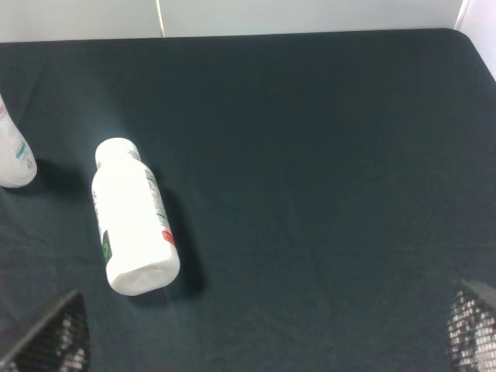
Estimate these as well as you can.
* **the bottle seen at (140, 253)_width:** 54 mm
